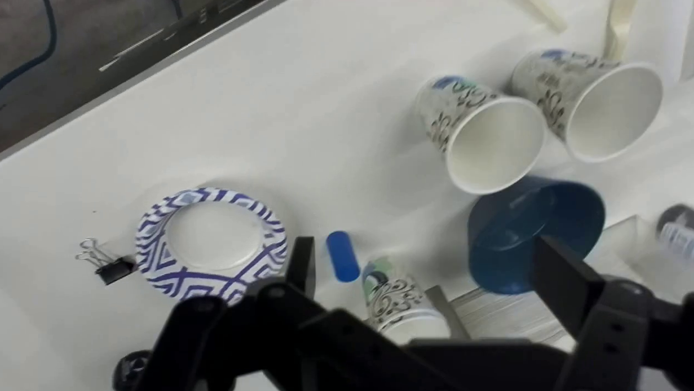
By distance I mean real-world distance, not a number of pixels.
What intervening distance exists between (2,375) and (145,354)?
17.3cm

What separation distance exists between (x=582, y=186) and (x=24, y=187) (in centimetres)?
57.9

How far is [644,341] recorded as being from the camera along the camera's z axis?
0.088m

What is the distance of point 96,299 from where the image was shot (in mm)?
479

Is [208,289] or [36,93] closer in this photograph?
[208,289]

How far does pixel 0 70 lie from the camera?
111.2cm

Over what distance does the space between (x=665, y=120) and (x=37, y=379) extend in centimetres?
87.2

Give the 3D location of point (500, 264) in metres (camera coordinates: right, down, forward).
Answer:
(0.209, 0.094, 0.550)

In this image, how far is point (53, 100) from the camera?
3.846ft

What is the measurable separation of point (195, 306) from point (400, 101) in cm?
35.3

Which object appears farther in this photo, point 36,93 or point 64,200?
point 36,93

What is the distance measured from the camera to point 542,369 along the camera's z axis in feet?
0.285

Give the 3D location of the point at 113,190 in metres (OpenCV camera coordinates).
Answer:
(-0.235, -0.005, 0.408)

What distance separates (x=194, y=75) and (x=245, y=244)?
0.198 meters

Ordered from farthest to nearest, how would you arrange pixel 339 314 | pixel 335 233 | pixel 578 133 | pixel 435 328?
pixel 335 233, pixel 435 328, pixel 578 133, pixel 339 314

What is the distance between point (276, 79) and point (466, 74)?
0.194 meters

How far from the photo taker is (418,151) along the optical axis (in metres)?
0.460

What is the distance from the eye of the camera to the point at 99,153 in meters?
0.386

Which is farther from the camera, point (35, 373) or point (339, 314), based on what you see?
point (35, 373)

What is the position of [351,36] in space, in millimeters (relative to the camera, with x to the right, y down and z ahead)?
(5, -146, 375)

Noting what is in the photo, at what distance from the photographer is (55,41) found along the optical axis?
1096 mm

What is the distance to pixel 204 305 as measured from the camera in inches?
4.18

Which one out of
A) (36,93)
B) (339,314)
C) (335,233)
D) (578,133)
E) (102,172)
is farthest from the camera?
(36,93)
